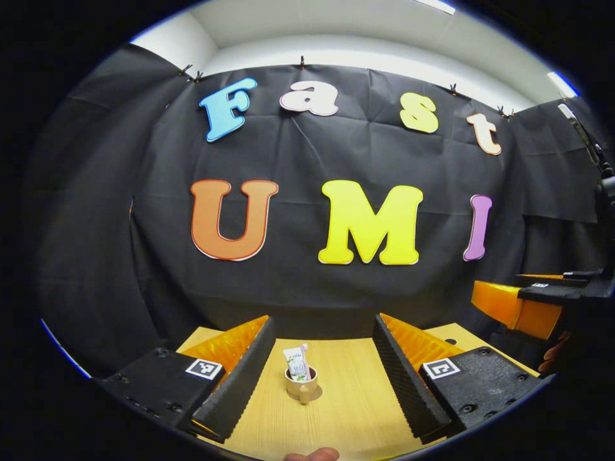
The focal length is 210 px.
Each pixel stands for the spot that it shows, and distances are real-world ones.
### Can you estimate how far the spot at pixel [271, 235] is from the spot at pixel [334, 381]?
0.555 meters.

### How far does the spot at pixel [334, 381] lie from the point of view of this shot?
0.428 meters.

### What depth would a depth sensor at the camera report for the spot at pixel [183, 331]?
0.690 meters.

